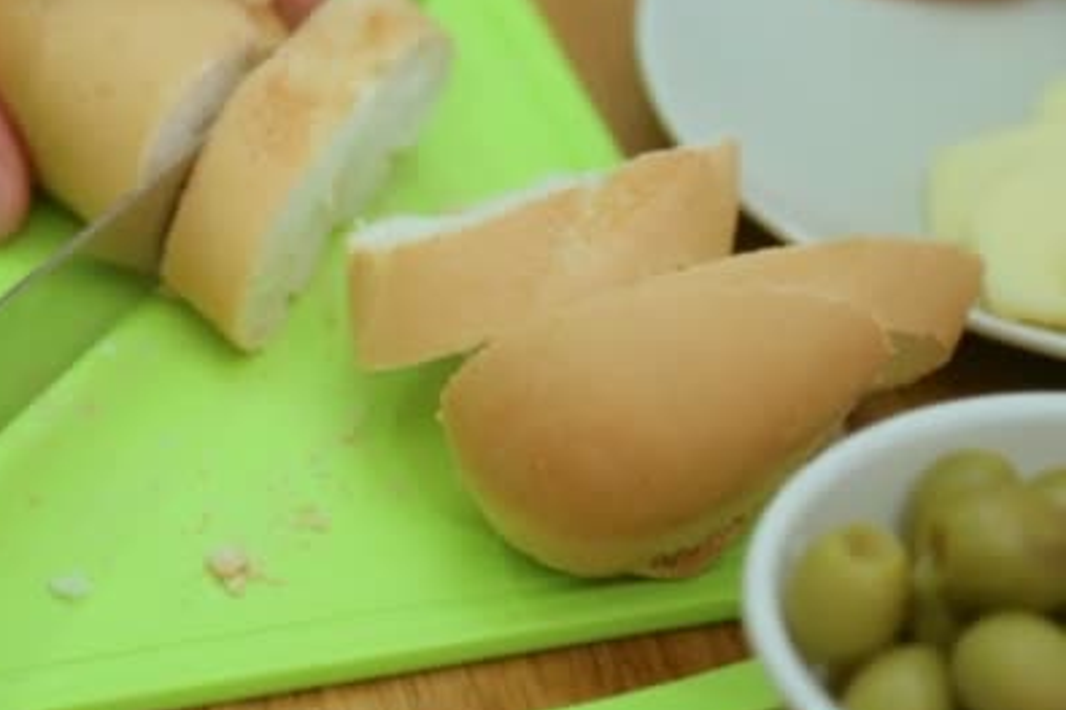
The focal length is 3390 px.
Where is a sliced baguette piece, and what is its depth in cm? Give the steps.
Position in the image: (651, 419)
Edge pixels: (462, 479), (883, 338)
Size in the image = √((883 − 462)² + (479 − 338)²) = 444 px
True size ≈ 7.5 cm
Distance = focal length × true size / size in the image = 3390 × 7.5 / 444 = 57.3 cm
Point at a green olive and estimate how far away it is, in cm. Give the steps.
Position in the image: (848, 595)
Edge pixels: (813, 662), (881, 527)
Size in the image = √((881 − 813)² + (662 − 527)²) = 151 px
True size ≈ 2.3 cm
Distance = focal length × true size / size in the image = 3390 × 2.3 / 151 = 51.6 cm
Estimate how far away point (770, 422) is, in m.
0.57
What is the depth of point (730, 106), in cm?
71.6
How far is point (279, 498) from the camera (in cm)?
63.2
